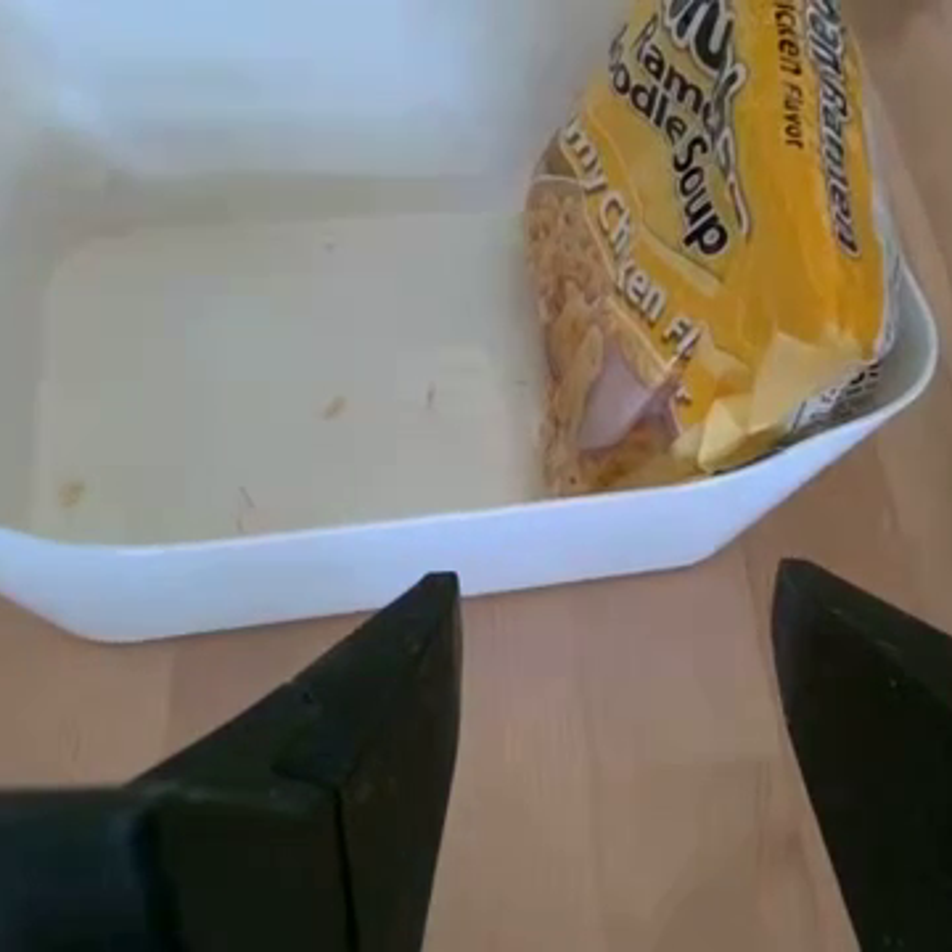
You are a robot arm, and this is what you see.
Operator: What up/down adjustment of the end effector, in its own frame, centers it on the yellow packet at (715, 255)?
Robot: up: 3.9 cm
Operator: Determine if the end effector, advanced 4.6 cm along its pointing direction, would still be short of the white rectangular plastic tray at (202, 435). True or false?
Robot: true
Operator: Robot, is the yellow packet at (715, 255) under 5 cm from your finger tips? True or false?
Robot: false
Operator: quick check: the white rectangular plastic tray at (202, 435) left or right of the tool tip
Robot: left
